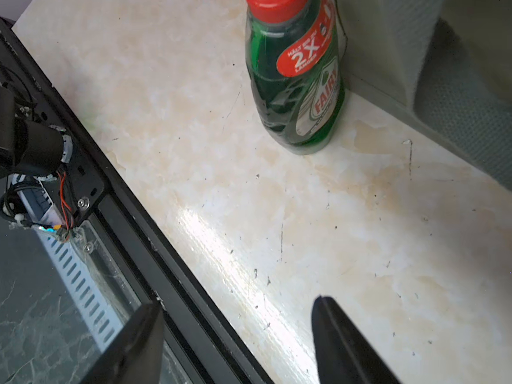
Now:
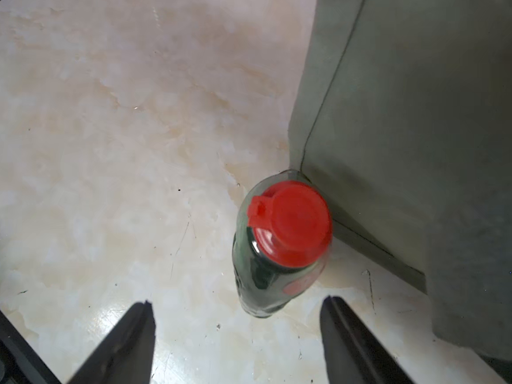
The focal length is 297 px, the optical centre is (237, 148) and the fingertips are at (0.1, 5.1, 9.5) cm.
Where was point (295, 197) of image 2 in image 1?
out of view
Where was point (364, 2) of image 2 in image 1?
out of view
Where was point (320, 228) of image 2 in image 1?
out of view
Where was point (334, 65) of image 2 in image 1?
out of view
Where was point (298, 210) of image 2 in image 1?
out of view
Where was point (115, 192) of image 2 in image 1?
[182, 66]
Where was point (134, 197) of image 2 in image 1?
[196, 71]
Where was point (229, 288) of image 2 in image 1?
[270, 147]
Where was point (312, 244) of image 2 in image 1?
out of view
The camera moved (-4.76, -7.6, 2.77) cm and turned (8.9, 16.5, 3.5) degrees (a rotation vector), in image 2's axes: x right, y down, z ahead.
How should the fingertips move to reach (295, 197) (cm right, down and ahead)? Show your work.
Match in image 1: out of view, so can't triangulate
Depth ≈ 10.3 cm
Right of the camera = (x - centre x) * depth / focal length = (295 - 237) * 10.3 / 297 = 2.0 cm
Down from the camera = (y - centre y) * depth / focal length = (197 - 148) * 10.3 / 297 = 1.7 cm
Offset = (right, down, depth) - fingertips = (2.0, 1.7, 10.3) - (0.1, 5.1, 9.5) = (1.9, -3.4, 0.8) cm
Would closing now pinch that exact spot? no
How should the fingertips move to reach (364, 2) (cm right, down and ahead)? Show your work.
Match in image 1: out of view, so can't triangulate
Depth ≈ 8.0 cm
Right of the camera ≈ 3.5 cm
Down from the camera ≈ -3.7 cm
Offset = (right, down, depth) - fingertips = (3.5, -3.7, 8.0) - (0.1, 5.1, 9.5) = (3.4, -8.8, -1.5) cm
Would closing now pinch that exact spot? no
